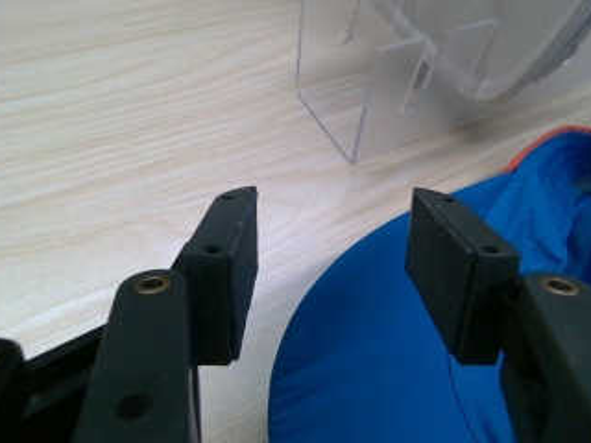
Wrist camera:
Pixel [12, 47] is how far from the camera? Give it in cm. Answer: ~25.6cm.
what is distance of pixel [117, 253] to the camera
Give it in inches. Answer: ~7.0in.
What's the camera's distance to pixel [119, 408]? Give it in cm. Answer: ~5.0cm.
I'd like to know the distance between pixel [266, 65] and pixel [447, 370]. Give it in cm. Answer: ~20.8cm.
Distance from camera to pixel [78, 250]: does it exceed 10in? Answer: No.
